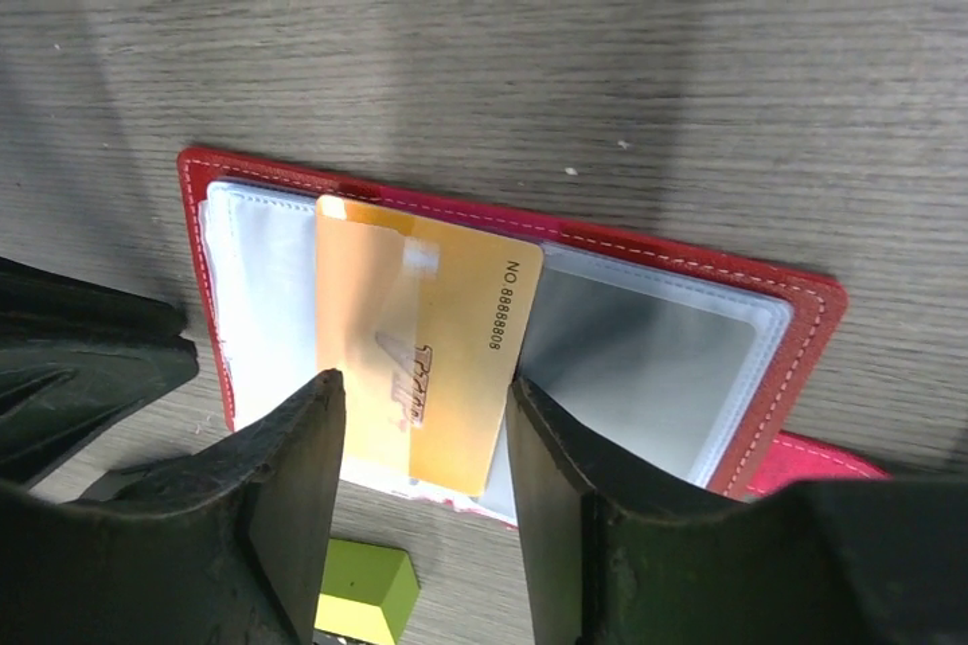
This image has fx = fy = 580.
1. Give the along-axis distance from the fingertip plane to the tan-orange credit card at pixel (426,281). Report lengths in centimeters.
1.9 cm
2. In this image, how far are the gripper's fingertips from the red card holder at pixel (811,292)? Report lengths in centimeters.
8.9 cm
3. pointing line of jaws within 0.88 cm of the tan-orange credit card at pixel (426,281)
nope
